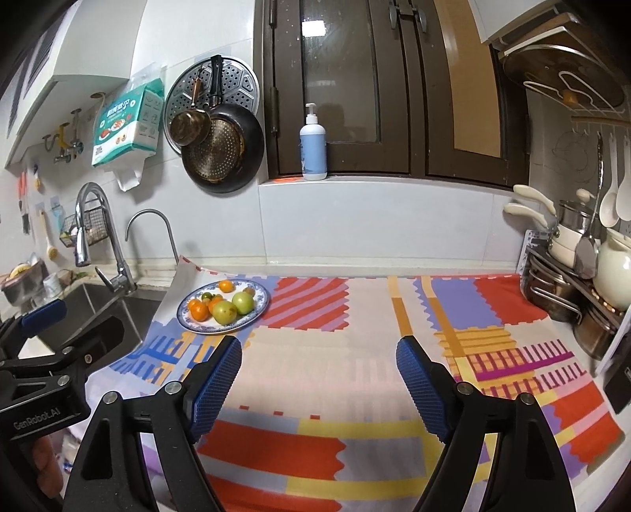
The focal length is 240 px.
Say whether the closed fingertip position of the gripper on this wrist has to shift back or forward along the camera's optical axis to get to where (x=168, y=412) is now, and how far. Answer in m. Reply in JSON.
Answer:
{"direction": "back", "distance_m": 0.070}

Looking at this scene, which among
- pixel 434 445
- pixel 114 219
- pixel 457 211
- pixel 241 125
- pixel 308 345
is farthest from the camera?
pixel 114 219

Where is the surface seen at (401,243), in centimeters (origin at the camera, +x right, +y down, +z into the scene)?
(20.0, -6.8, 56.6)

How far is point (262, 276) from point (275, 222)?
14.7cm

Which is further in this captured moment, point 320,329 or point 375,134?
point 375,134

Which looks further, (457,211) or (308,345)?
(457,211)

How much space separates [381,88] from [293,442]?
2.363 feet

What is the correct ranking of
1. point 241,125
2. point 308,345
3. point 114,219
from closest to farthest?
point 308,345 → point 241,125 → point 114,219

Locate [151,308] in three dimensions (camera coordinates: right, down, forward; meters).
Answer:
(-0.465, 0.105, 0.552)

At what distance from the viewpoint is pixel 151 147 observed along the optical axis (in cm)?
45.9

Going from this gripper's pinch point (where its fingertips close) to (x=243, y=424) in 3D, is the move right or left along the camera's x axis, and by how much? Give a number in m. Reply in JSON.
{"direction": "left", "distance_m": 0.101}

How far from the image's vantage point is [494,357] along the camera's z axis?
12.97 inches

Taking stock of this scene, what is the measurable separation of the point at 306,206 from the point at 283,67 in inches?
15.34

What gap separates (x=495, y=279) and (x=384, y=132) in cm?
48.5

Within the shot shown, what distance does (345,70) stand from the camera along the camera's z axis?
1.506 ft

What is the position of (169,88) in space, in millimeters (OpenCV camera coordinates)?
(-414, -506, 429)

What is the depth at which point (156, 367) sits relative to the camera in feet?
1.126

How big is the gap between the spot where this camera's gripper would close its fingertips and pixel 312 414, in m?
0.218

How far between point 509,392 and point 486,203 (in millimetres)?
444

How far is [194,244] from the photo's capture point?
63.4cm

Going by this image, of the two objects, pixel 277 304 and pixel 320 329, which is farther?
pixel 277 304

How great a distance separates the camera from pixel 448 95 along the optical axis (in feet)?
1.418

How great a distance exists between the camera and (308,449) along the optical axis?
0.768 feet

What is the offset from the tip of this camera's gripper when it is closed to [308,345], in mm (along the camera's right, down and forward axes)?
(-18, 94, 280)

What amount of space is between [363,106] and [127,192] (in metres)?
0.756

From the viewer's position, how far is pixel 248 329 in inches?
17.78

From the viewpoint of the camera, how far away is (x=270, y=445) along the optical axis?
239 millimetres
